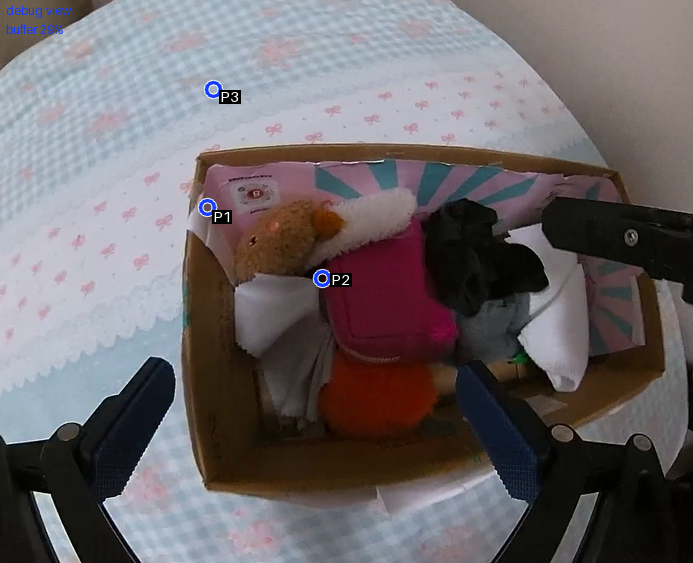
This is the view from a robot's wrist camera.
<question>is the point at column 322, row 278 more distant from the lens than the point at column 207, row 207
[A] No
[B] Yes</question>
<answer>B</answer>
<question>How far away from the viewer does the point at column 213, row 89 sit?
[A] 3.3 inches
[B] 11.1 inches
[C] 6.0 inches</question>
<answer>B</answer>
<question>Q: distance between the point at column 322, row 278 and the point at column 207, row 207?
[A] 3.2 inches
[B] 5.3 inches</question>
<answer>A</answer>
